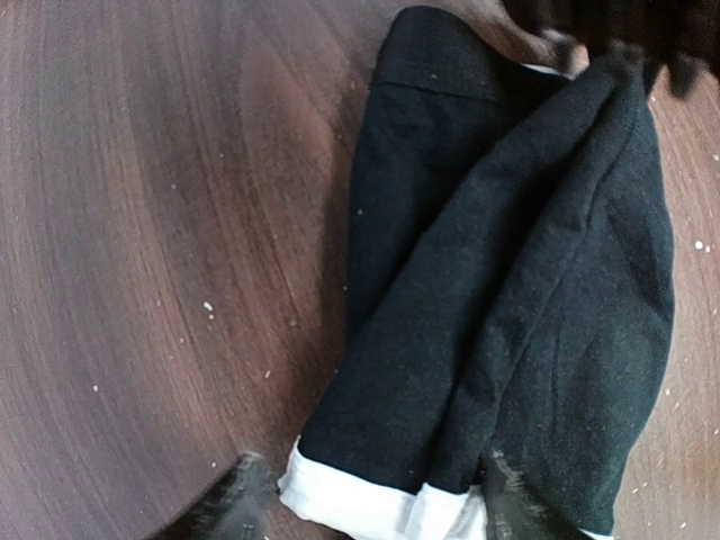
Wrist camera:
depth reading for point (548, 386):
91 mm.
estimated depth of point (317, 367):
115 mm.
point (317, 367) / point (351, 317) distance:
22 mm.
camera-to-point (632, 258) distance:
89 mm.
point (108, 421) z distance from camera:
111 mm.
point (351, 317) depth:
106 mm.
